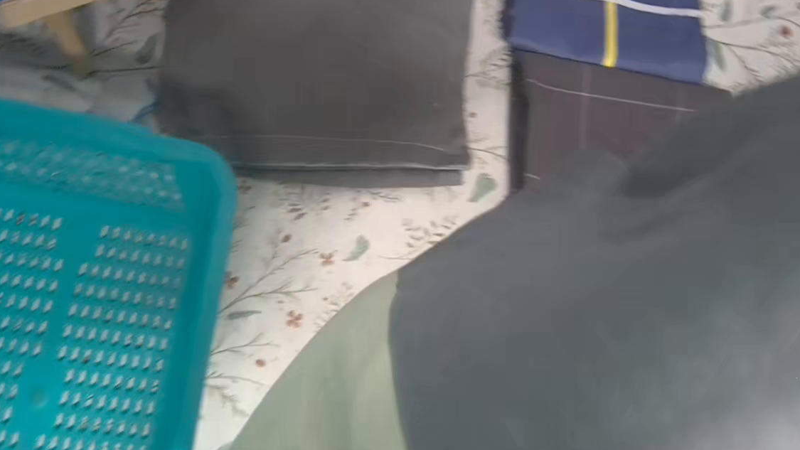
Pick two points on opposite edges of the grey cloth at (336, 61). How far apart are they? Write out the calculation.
Physical span: about 25.4 cm
Endpoints: (164, 52), (464, 69)
Apparent span = sqrt((464 - 164)^2 + (69 - 52)^2) = 300 px
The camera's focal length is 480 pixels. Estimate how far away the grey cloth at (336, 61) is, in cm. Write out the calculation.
Depth = focal length * physical span / apparent span = 480 * 25.4 / 300 = 40.6 cm
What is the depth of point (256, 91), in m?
0.390
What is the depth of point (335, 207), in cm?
42.1
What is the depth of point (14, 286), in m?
0.370
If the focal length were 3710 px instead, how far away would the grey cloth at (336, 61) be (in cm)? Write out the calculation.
Depth = focal length * physical span / apparent span = 3710 * 25.4 / 300 = 314.1 cm
